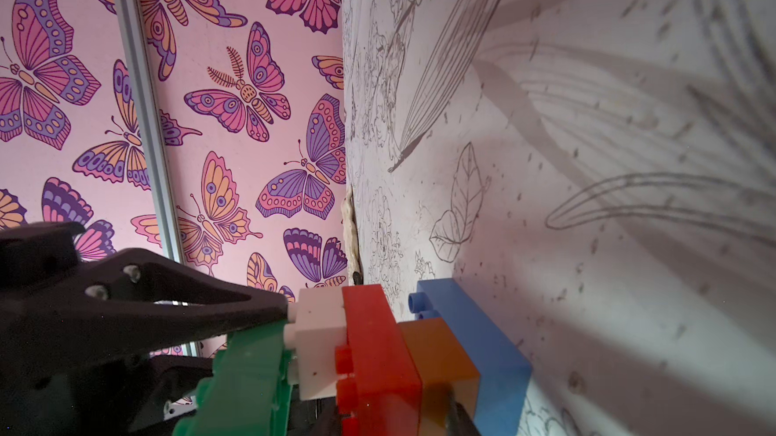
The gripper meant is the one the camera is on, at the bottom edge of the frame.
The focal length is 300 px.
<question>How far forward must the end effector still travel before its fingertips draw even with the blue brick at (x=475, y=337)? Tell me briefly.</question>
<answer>Looks like 2.3 centimeters.</answer>
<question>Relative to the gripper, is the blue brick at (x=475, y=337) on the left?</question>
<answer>no</answer>
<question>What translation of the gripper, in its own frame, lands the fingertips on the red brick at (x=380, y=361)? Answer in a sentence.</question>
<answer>I'd say 0.5 centimeters left, 1.5 centimeters up and 1.0 centimeters forward.</answer>
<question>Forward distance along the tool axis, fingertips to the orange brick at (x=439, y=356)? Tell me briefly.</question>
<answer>Around 1.3 centimeters to go.</answer>
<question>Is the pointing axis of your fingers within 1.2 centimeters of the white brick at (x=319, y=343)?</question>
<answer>no</answer>
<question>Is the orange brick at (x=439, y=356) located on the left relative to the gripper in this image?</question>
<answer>no</answer>
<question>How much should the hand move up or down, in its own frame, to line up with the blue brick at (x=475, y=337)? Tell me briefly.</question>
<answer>Approximately 1.2 centimeters up.</answer>
